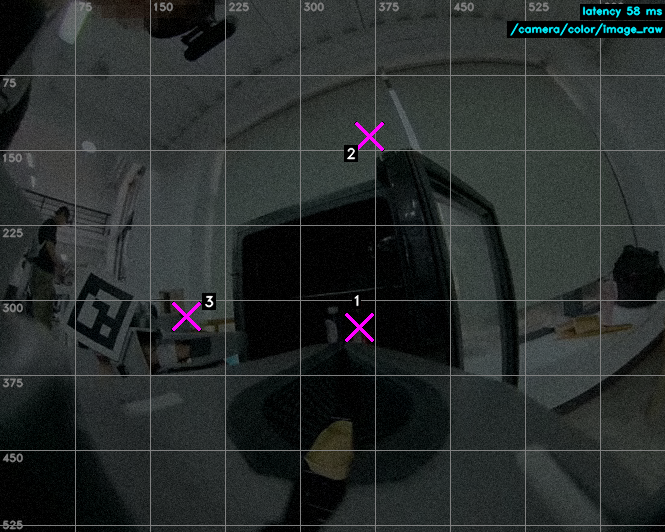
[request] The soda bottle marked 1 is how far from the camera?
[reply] 55.9 cm
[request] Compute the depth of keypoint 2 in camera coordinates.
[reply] 108.9 cm
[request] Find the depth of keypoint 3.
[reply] 130.6 cm
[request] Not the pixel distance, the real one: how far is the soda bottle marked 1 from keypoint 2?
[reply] 123.4 cm
